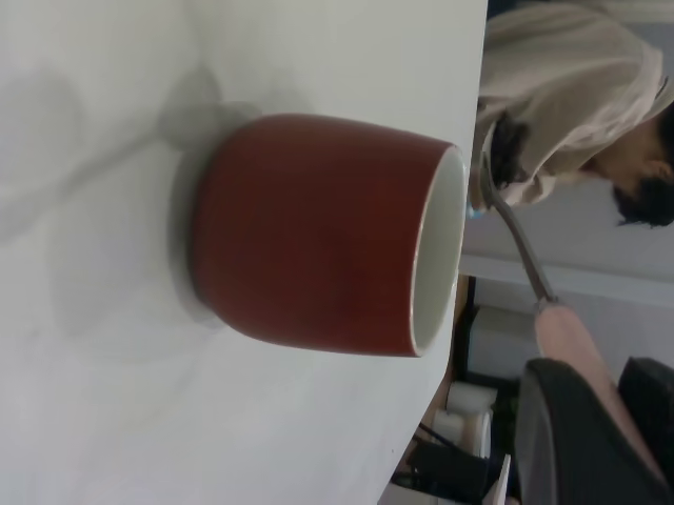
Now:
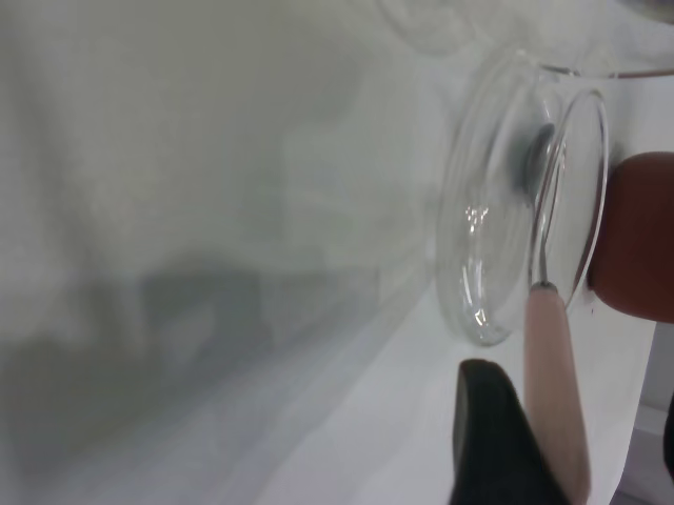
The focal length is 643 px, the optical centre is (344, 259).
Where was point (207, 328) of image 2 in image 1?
out of view
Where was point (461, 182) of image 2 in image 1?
out of view
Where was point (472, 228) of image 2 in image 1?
out of view
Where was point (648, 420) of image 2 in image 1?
[500, 272]
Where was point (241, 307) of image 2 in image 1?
out of view
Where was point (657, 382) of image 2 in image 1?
[506, 234]
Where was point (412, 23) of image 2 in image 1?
out of view
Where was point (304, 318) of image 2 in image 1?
out of view
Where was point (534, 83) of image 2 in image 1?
out of view
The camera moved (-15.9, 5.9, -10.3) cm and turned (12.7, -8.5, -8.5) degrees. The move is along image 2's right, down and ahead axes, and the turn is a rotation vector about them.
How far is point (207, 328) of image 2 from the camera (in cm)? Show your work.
In image 1: out of view, so can't triangulate
Estimated depth: about 10.9 cm
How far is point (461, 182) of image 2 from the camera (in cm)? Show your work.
In image 1: out of view, so can't triangulate
Estimated depth: about 18.7 cm
